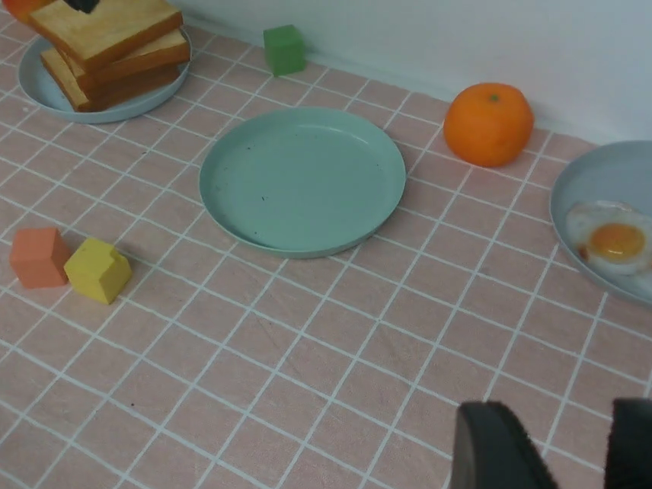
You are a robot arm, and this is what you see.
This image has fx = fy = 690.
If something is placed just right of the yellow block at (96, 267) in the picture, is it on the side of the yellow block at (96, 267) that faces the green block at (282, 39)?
yes
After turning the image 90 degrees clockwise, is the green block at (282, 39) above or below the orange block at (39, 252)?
below
